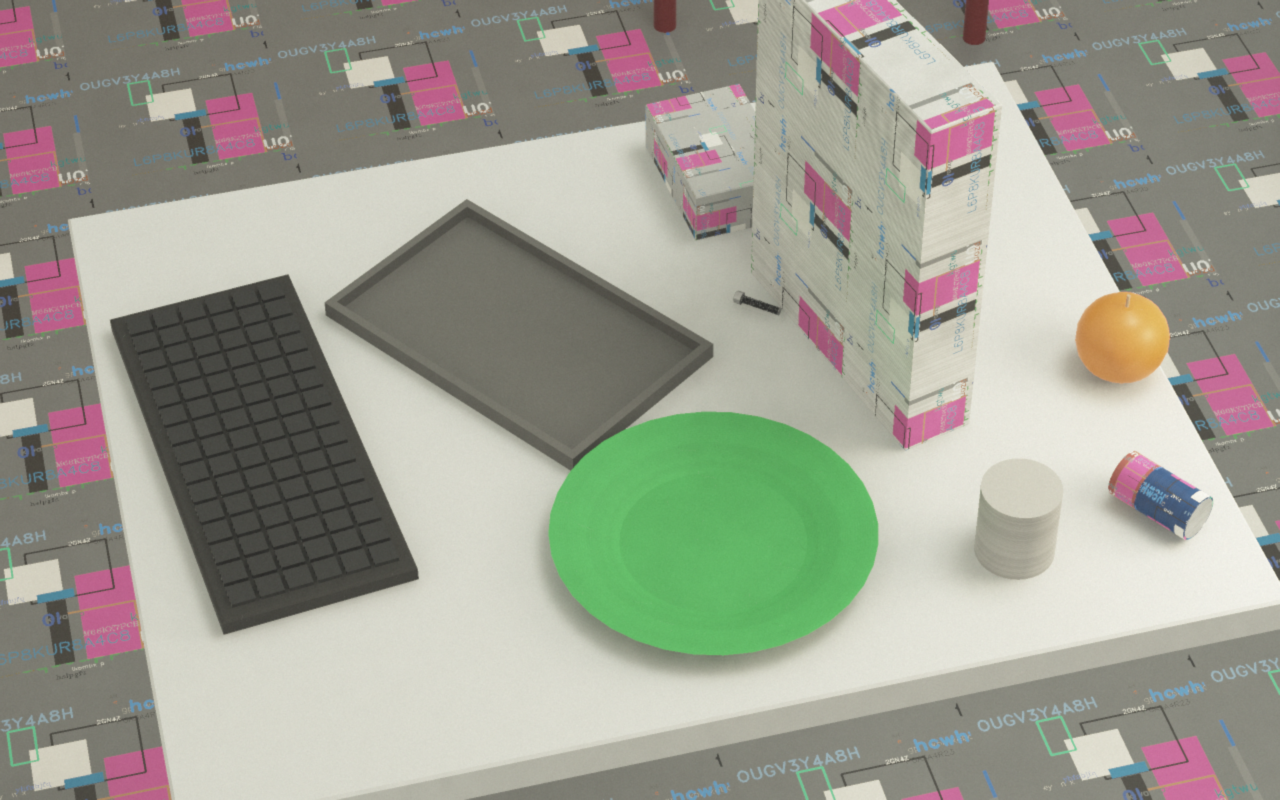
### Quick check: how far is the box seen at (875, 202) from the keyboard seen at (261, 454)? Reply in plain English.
Going straight from the box seen at (875, 202) to the keyboard seen at (261, 454) covers 44cm.

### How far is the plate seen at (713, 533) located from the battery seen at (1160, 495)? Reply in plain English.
Measured in 3D, the distance from the plate seen at (713, 533) to the battery seen at (1160, 495) is 29cm.

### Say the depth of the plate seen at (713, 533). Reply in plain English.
Along the camera's viewing axis, the plate seen at (713, 533) is 191cm out.

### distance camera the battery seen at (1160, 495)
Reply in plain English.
As far as I can tell, the battery seen at (1160, 495) is 189cm from the camera.

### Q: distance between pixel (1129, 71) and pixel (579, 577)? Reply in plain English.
Measured point to point, pixel (1129, 71) and pixel (579, 577) are 185cm apart.

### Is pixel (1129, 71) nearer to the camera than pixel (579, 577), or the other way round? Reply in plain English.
Of pixel (579, 577) and pixel (1129, 71), the lower depth value goes to pixel (579, 577).

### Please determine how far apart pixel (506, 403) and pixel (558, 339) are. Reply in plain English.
The straight-line distance between pixel (506, 403) and pixel (558, 339) is 7cm.

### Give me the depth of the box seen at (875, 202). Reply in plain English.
In this image, the depth of the box seen at (875, 202) is roughly 187cm.

